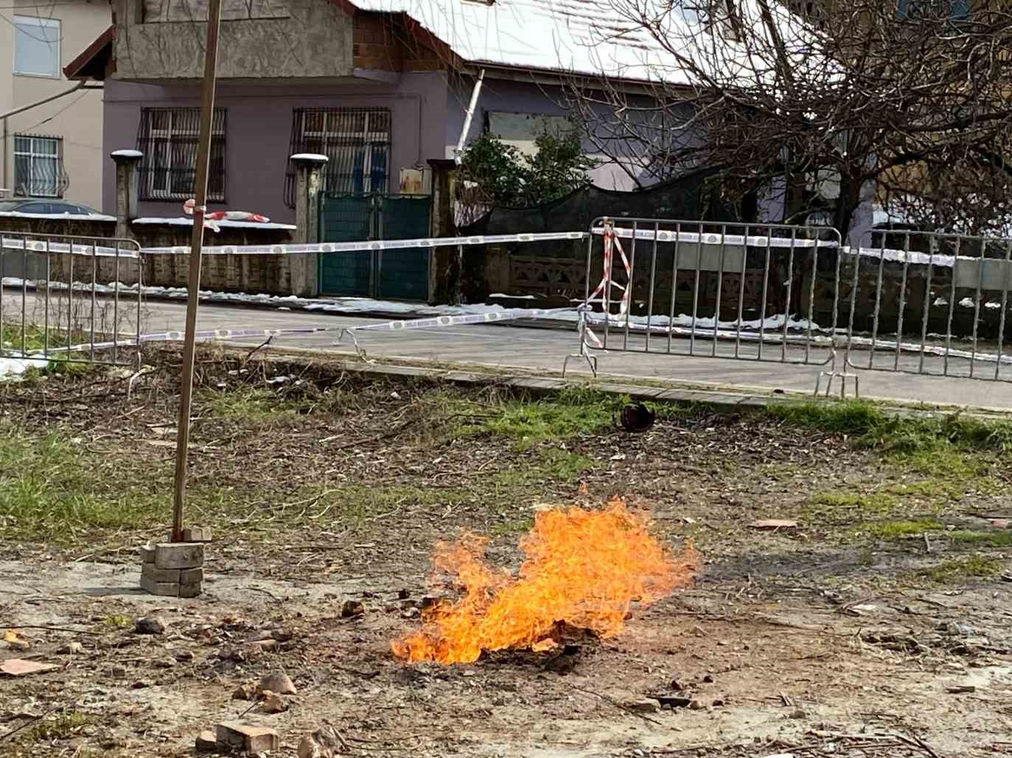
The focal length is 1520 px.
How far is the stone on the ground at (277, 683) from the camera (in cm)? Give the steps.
Edge pixels: (258, 683), (296, 689)
Physical size ~ 12.2 cm
Apparent size = sqrt((296 - 258)**2 + (689 - 683)**2) = 38 px
Distance from the camera = focal length * physical size / apparent size = 1520 * 12.2 / 38 = 488.0 cm
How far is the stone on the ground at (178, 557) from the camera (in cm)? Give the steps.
Edge pixels: (153, 556), (204, 556)
Physical size ~ 20.7 cm
Apparent size = 204 - 153 = 51 px
Distance from the camera = focal length * physical size / apparent size = 1520 * 20.7 / 51 = 616.9 cm
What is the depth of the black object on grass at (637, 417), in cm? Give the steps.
Edge pixels: (618, 417), (655, 417)
Physical size ~ 26.1 cm
Apparent size = 655 - 618 = 37 px
Distance from the camera = focal length * physical size / apparent size = 1520 * 26.1 / 37 = 1072.2 cm
